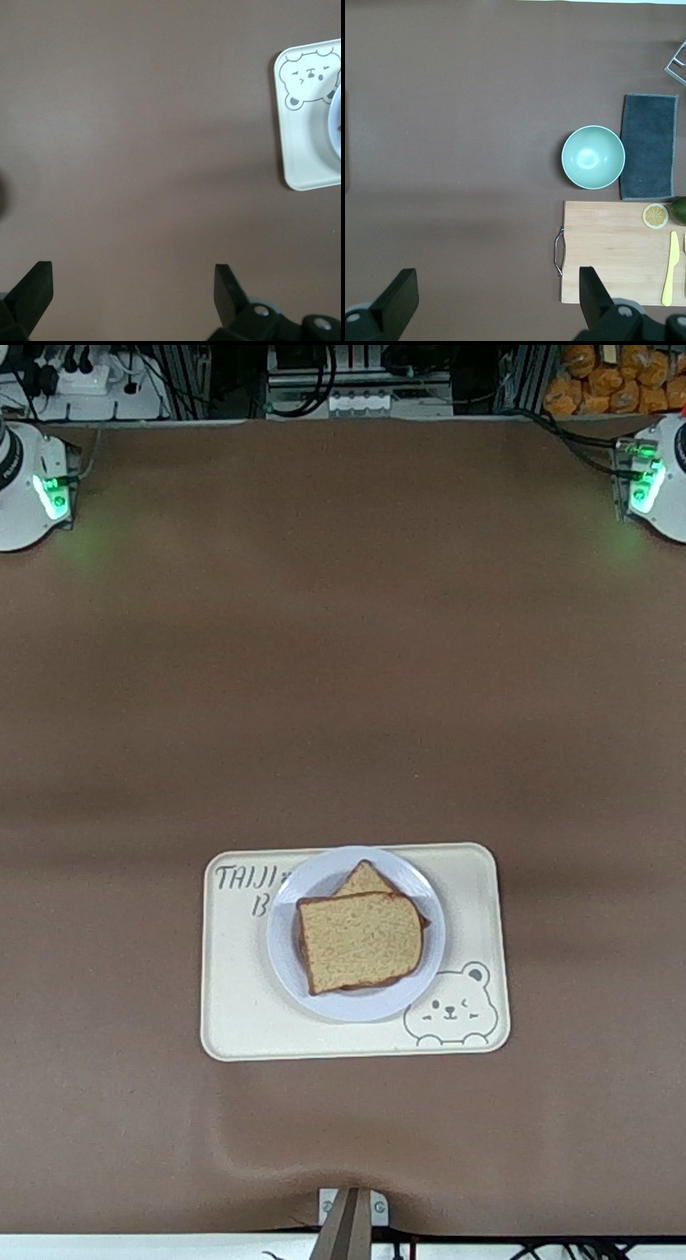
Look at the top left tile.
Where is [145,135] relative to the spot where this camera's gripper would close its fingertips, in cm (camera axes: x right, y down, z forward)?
(-2.7, -13.0, 36.1)

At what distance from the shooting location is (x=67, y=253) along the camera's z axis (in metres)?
0.55

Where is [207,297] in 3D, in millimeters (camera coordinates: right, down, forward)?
(77, 268, 582)

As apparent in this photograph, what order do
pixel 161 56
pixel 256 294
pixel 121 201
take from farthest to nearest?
pixel 256 294 → pixel 121 201 → pixel 161 56

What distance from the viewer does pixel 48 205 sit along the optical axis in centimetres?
53.0

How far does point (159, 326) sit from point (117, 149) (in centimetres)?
38.9

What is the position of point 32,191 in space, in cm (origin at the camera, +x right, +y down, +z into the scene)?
(-27.3, 4.1, 52.4)

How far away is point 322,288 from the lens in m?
0.60

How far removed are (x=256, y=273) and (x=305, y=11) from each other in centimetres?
50.7

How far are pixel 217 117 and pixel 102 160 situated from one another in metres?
0.23

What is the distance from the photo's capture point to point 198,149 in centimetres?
53.5

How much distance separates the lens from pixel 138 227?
0.55m

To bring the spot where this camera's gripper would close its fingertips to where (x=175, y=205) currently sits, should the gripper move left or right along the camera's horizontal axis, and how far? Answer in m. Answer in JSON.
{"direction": "right", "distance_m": 0.030}

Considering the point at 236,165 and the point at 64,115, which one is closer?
the point at 64,115

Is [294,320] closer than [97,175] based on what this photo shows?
No

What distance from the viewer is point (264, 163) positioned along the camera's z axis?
21.59 inches

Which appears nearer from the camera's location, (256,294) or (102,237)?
(102,237)

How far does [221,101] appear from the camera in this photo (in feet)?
1.72

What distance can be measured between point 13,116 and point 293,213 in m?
0.58

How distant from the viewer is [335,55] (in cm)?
52.6

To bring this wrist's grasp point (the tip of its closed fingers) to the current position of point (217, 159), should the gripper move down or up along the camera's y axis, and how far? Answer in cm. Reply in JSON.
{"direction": "up", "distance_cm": 8.5}

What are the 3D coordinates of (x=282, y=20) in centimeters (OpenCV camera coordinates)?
(20.2, -27.1, 51.0)

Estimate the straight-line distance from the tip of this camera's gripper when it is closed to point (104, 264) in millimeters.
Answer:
431

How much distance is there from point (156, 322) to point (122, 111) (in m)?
0.45

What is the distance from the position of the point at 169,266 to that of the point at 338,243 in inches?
13.80

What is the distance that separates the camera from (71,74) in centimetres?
49.7

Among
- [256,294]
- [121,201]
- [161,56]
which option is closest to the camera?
[161,56]
